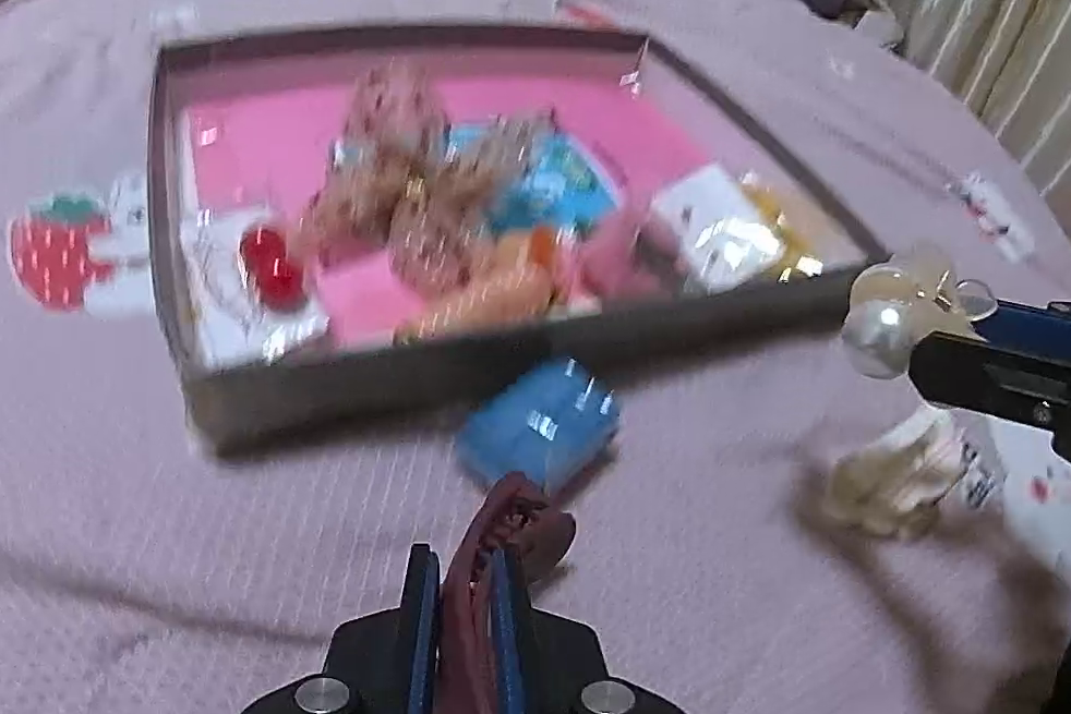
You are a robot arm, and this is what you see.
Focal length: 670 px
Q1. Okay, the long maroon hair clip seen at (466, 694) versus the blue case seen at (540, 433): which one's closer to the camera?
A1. long maroon hair clip

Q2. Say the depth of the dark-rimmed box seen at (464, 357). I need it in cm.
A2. 19.8

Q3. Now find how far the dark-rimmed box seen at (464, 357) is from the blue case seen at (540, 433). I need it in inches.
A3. 1.2

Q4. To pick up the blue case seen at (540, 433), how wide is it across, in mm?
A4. 34

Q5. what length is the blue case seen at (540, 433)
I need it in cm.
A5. 5.1

